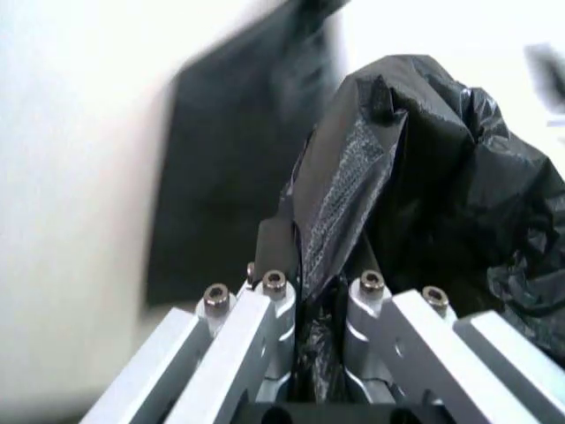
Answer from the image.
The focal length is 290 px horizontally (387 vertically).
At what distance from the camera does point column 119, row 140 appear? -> 13.1 inches
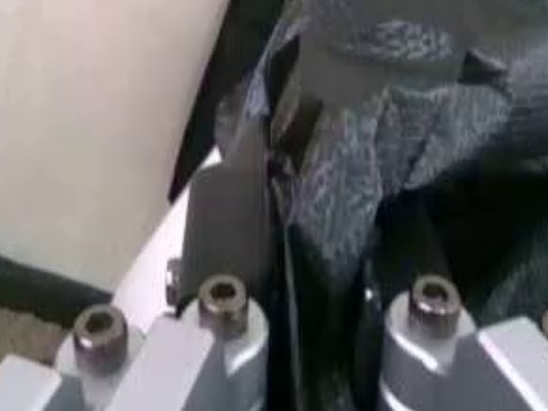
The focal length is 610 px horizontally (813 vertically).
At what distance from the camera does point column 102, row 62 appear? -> 15.4 inches
